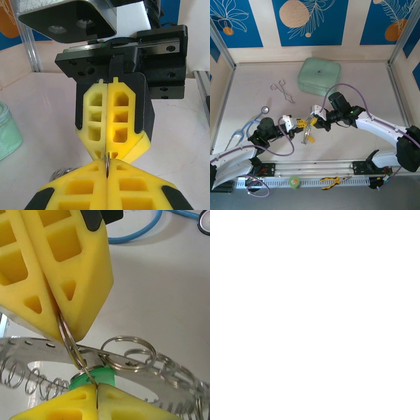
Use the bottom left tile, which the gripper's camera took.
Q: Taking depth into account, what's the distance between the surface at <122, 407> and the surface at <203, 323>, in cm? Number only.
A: 24
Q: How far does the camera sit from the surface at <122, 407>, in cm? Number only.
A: 7
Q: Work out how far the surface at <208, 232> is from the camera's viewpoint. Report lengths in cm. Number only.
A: 35
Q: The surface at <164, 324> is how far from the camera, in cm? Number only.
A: 28
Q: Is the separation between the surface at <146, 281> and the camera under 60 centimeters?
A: yes
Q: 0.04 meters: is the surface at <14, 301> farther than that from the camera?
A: yes
